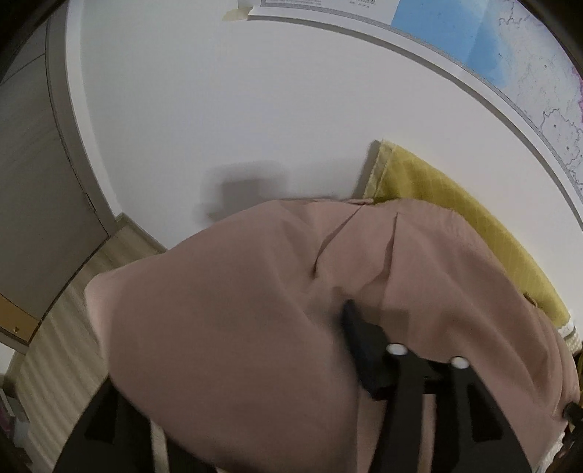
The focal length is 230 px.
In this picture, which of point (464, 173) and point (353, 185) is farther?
point (353, 185)

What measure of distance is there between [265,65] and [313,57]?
0.180 feet

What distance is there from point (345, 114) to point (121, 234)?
3.405 feet

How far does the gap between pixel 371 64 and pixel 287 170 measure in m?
0.168

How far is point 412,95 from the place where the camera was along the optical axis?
0.492ft

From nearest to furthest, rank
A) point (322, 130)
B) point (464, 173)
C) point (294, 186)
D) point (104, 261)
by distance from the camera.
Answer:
1. point (464, 173)
2. point (322, 130)
3. point (294, 186)
4. point (104, 261)

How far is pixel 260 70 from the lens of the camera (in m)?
0.199

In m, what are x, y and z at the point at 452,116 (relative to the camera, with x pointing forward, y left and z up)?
(0.141, -0.140, 0.108)

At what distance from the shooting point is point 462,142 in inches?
5.94

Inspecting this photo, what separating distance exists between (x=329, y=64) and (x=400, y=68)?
0.065 metres

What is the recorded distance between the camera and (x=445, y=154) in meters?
0.169

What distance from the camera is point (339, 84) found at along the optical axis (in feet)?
0.583

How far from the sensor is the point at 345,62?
0.158 meters

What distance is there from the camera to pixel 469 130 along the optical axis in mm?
138

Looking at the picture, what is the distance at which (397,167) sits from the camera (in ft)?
0.636

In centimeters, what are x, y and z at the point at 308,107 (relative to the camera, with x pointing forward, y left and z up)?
(21.1, -1.8, 13.6)

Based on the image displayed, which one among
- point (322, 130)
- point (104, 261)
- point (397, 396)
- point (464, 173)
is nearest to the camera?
point (397, 396)

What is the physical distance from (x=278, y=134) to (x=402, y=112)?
0.470 feet

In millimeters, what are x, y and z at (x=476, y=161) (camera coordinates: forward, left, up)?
(152, -173, 74)

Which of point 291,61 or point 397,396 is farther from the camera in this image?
point 291,61

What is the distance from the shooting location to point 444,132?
0.156 metres

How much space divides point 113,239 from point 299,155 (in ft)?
3.266

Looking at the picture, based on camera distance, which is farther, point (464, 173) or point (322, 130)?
point (322, 130)
